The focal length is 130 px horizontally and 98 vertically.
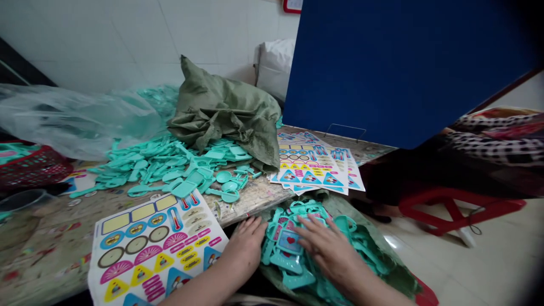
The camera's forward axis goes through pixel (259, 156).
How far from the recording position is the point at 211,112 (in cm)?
53.0

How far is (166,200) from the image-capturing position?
34.3 cm

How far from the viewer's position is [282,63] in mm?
769

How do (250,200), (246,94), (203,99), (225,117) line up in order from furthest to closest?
(246,94), (203,99), (225,117), (250,200)

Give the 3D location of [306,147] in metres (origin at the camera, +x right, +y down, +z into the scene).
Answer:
(0.197, -0.051, 0.561)

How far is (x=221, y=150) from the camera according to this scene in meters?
0.463

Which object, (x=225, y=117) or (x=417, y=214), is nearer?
(x=225, y=117)

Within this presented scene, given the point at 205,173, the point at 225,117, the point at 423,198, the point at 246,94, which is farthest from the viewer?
the point at 423,198

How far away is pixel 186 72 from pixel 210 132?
546mm

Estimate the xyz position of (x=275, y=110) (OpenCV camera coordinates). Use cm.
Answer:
(8.8, -34.4, 75.7)

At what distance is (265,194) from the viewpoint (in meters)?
0.373

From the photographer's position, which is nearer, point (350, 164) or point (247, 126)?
point (350, 164)

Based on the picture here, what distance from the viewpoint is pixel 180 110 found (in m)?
0.577

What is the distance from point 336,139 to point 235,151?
0.503 meters

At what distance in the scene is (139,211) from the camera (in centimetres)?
32.1

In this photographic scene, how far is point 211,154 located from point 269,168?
0.664 ft

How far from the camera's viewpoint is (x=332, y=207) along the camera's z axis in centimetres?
38.2

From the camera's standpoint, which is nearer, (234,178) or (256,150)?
(234,178)

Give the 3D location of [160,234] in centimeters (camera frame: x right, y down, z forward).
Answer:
(-20.8, 21.7, 27.7)

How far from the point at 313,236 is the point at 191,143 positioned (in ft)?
1.668

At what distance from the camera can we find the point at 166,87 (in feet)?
2.392

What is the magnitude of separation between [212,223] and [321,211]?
11.01 inches

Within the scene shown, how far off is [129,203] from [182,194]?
131 mm
